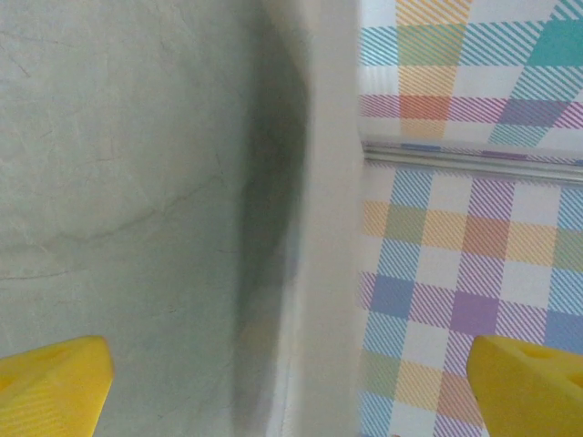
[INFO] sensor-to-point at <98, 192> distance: 176 mm
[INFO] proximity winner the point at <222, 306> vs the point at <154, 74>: The point at <154, 74>
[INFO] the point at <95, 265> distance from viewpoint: 181 mm
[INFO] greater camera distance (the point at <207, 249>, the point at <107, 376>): The point at <207, 249>
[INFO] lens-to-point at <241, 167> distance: 308 mm
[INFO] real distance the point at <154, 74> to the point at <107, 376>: 163 mm
